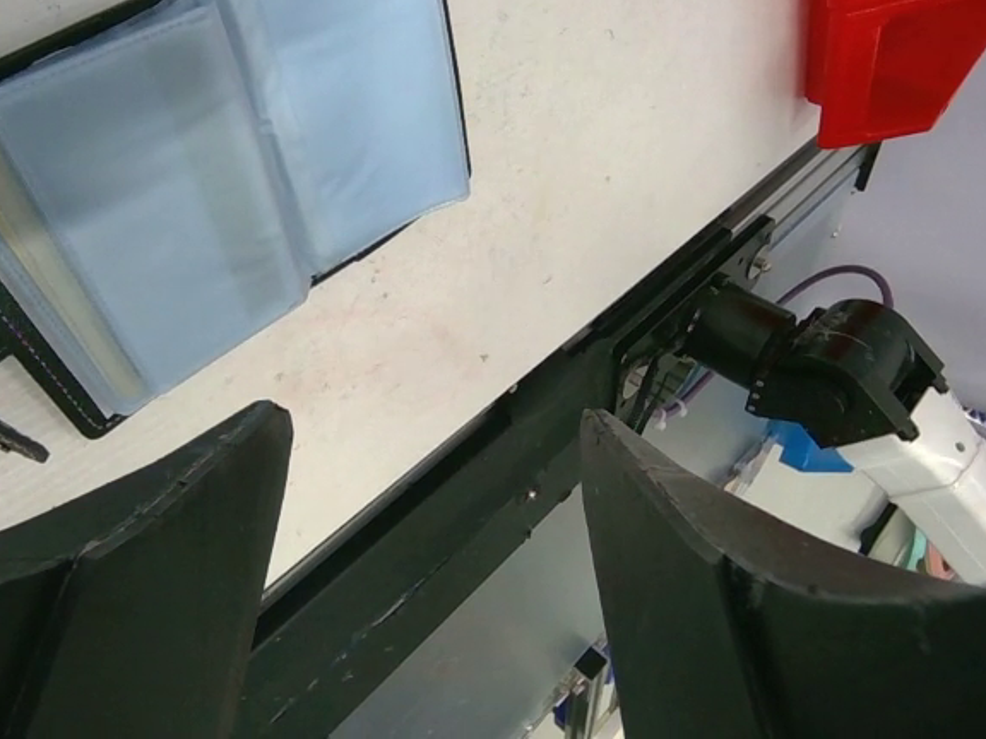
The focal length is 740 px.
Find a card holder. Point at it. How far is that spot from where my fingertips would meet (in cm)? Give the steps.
Where the fingertips would meet: at (430, 422), depth ≈ 14.9 cm
Card holder: at (149, 173), depth ≈ 18.1 cm
Ahead = object depth - fingertip depth = 18.1 - 14.9 = 3.2 cm
Right of the fingertips ≈ -7.0 cm
Down from the fingertips ≈ -5.7 cm
Distance = √(ahead² + right² + down²) = √(3.2² + (-7.0)² + (-5.7)²) = 9.6 cm
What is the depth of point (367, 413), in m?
0.32
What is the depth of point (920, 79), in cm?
47.0
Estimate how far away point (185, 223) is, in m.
0.19
